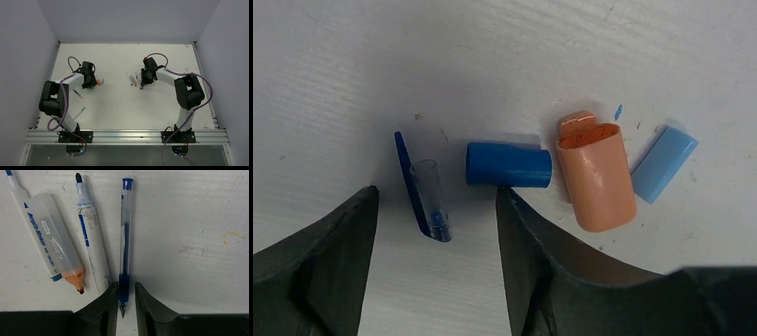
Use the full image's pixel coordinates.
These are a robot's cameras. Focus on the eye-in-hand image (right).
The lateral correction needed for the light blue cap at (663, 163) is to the right.
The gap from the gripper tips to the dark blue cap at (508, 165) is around 3 centimetres.
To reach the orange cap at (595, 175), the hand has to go right.
